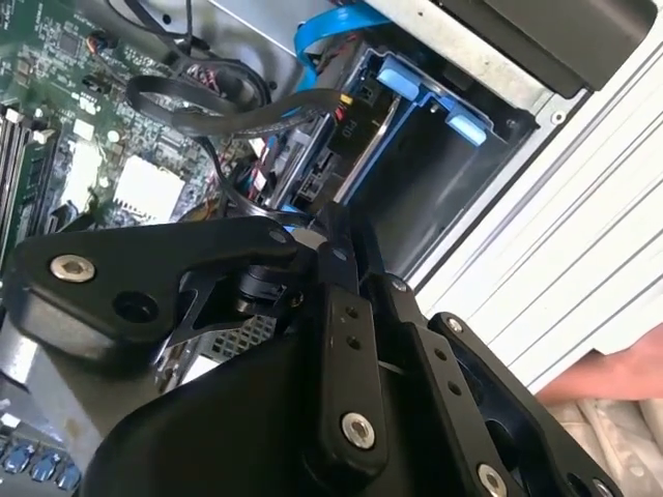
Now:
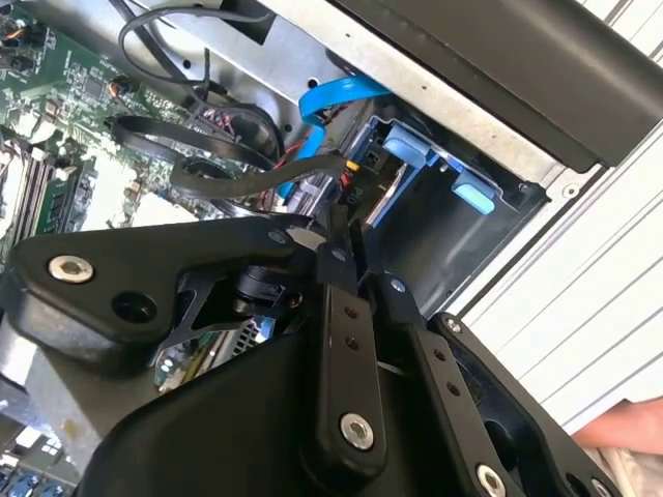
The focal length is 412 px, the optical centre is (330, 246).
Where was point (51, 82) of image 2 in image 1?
[22, 38]
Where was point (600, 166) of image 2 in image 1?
[585, 90]
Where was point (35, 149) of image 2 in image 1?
[10, 111]
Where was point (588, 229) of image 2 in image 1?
[566, 181]
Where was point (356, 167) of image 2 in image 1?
[350, 100]
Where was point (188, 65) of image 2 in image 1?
[168, 20]
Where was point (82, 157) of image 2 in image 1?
[59, 120]
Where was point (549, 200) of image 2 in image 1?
[538, 127]
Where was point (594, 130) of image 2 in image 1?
[580, 54]
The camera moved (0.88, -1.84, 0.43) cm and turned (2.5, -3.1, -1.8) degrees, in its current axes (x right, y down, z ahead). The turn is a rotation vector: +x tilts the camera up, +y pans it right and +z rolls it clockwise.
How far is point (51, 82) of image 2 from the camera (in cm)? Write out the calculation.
Same point in image 1: (22, 38)
Lens distortion: small
Corrected for the turn = (22, 38) rotated by (-2.5, 3.1, 1.8) degrees = (67, 59)
Parallax in y = 59 - 82 = -23 px
Pixels from centre = 59 - 246 = -187 px
Depth = (focal length × move down - pixels from centre × move ahead) / parallax = (412 × (-1.84) - (-187) × 0.43) / (-23) = (-758.08 - (-80.41)) / (-23) = -677.67 / (-23) = 29.5 cm
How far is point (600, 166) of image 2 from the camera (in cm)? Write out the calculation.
Same point in image 1: (585, 90)
Lens distortion: small
Corrected for the turn = (585, 90) rotated by (-2.5, 3.1, 1.8) degrees = (617, 114)
Parallax in y = 114 - 166 = -52 px
Pixels from centre = 114 - 246 = -132 px
Depth = (focal length × move down - pixels from centre × move ahead) / parallax = (412 × (-1.84) - (-132) × 0.43) / (-52) = (-758.08 - (-56.76)) / (-52) = -701.32 / (-52) = 13.5 cm
